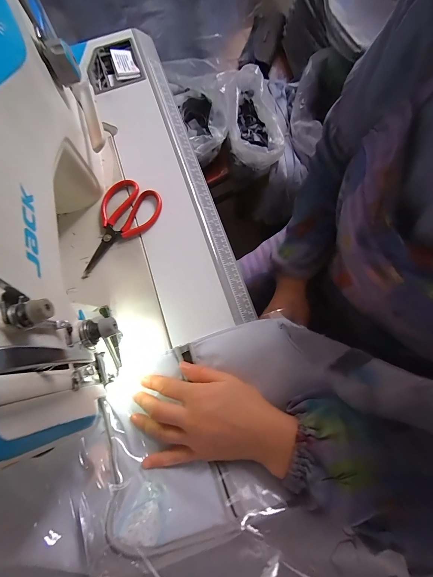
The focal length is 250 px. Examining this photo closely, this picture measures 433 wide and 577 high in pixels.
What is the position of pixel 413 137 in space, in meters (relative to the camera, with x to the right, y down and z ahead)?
(0.175, -0.134, 0.224)

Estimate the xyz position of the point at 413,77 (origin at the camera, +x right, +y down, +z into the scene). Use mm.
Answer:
(167, -180, 215)

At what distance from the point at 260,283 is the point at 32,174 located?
1.374 feet

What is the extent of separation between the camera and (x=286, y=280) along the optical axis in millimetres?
420

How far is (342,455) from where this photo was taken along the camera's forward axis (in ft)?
0.767

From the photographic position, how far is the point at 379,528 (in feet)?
0.707

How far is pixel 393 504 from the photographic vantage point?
8.38 inches

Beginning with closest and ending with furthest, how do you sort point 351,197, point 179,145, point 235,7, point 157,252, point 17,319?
point 17,319 → point 351,197 → point 157,252 → point 179,145 → point 235,7

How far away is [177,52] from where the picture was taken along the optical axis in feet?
2.517

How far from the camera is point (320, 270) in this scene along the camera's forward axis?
40.5 centimetres

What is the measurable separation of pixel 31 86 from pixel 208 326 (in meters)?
0.368

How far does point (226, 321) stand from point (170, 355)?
8.7 centimetres

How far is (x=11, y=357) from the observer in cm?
12.0

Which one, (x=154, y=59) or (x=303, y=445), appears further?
(x=154, y=59)

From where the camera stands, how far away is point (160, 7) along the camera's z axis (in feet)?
2.195

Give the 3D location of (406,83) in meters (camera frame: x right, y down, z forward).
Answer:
(0.166, -0.180, 0.222)

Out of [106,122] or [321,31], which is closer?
[106,122]

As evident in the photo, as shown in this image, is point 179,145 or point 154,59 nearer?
point 179,145

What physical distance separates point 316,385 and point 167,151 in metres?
0.423

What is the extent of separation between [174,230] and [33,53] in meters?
0.246

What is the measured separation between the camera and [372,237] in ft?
0.926

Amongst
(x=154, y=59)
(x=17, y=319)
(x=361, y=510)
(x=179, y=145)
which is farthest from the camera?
(x=154, y=59)

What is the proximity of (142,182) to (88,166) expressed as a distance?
0.259 ft
